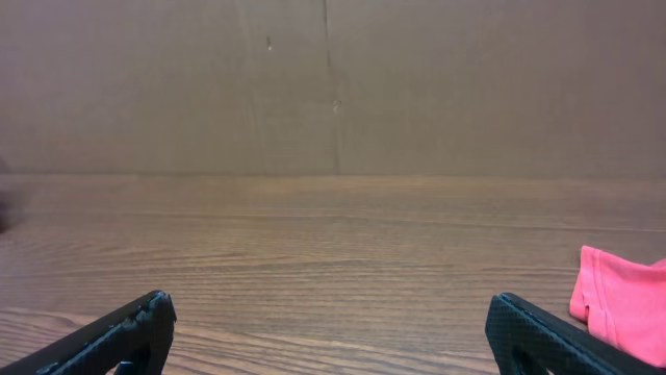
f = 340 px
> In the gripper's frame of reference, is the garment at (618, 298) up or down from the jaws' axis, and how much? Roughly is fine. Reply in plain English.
It's 6 inches down.
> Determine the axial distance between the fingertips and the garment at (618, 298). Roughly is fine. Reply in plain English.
That'd be 7 inches.
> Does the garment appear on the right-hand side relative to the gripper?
yes
